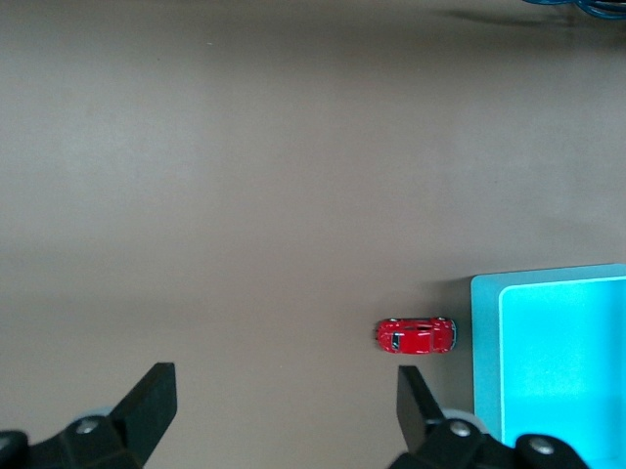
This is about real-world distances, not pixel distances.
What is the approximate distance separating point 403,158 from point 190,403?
0.460 m

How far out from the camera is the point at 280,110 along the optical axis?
0.501 m

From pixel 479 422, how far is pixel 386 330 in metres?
0.190

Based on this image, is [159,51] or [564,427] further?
[564,427]

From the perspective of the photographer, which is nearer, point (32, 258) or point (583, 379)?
point (32, 258)

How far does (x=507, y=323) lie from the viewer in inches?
21.43

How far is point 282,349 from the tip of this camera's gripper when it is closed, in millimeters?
391

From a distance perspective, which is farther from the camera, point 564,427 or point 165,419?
point 564,427

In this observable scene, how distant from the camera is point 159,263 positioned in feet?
1.709

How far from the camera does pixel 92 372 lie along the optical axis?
0.537 meters

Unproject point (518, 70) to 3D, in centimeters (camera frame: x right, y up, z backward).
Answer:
(27.2, 22.2, -50.2)

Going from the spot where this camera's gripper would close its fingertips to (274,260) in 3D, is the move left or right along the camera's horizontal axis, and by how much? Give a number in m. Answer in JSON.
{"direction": "left", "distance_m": 0.046}

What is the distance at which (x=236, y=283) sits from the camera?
0.527 metres

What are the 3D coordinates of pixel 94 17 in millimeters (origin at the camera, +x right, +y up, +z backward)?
(-284, 282, -482)

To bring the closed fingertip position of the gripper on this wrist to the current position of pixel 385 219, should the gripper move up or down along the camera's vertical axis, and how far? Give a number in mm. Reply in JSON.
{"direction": "up", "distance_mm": 83}

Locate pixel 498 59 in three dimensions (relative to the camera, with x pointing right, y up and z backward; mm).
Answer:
(244, 236, -500)

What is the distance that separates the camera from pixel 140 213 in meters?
0.512

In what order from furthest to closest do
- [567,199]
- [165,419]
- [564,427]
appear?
[564,427], [567,199], [165,419]

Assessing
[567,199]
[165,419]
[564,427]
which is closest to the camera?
[165,419]

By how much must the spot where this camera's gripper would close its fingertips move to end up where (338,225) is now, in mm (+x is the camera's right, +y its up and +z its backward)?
(43, 75, -357)

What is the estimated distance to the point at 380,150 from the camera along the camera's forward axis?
51.0cm

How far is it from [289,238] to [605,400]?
0.531 metres

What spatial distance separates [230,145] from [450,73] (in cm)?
30.8

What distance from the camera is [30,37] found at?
48.3cm

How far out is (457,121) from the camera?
0.508 meters

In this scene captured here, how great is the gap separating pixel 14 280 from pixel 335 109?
19.64 inches

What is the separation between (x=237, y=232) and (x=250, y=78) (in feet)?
0.670
